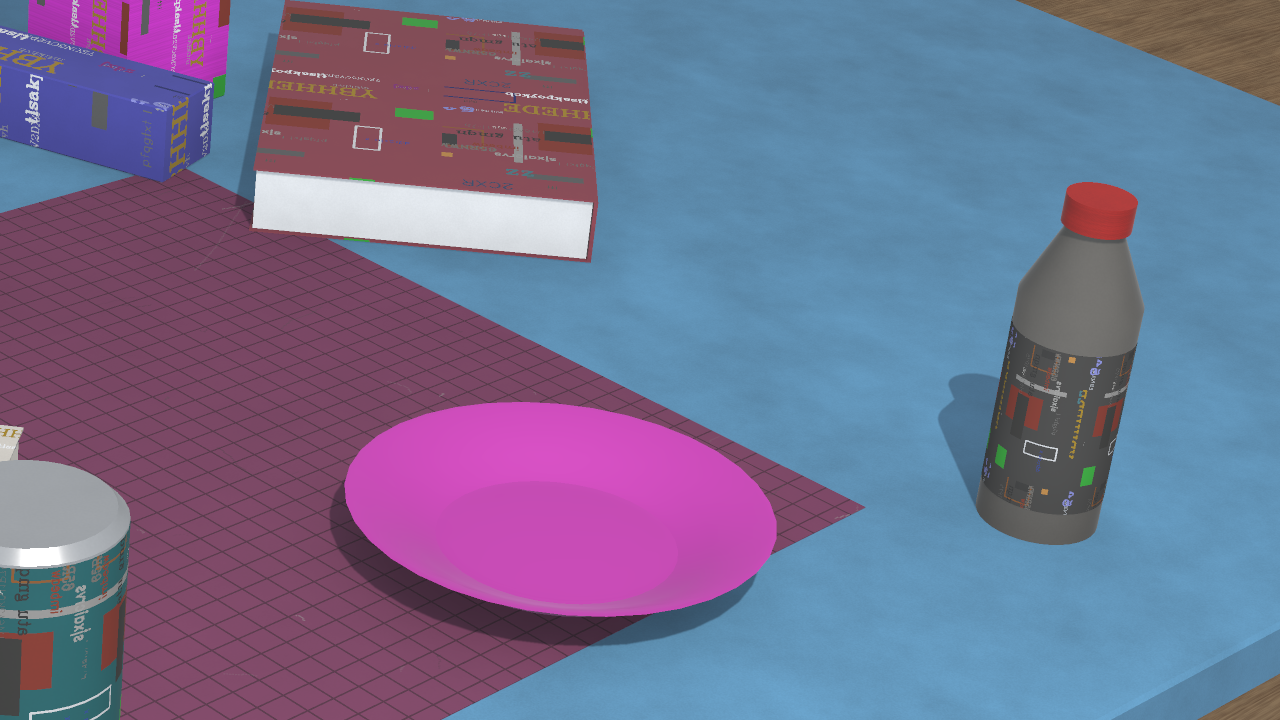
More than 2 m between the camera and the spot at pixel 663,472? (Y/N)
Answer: N
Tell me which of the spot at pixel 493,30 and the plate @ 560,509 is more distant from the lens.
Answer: The spot at pixel 493,30
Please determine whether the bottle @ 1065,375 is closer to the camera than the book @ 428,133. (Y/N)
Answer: Y
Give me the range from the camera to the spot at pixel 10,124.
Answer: About 1.51 m
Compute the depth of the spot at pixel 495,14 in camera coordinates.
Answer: About 1.78 m
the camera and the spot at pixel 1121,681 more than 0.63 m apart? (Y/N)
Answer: Y
